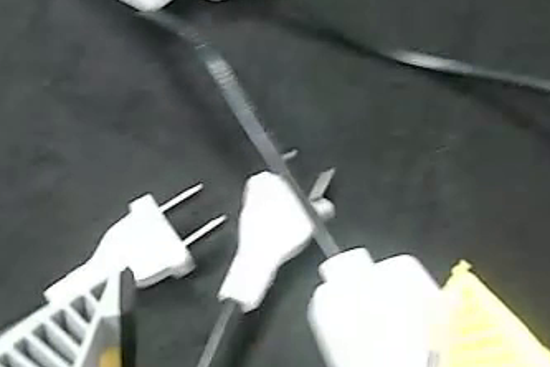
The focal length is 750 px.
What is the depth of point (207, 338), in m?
0.20
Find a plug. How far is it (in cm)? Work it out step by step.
Pixel: (142, 243)
Edge pixels: (110, 228), (163, 279)
Size in pixels = √((163 - 110)² + (279 - 228)²) = 74 px
Actual size ≈ 2.1 cm
Distance = focal length · actual size / size in pixels = 750 · 2.1 / 74 = 21.3 cm
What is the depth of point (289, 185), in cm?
21.3
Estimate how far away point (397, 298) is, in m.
0.19
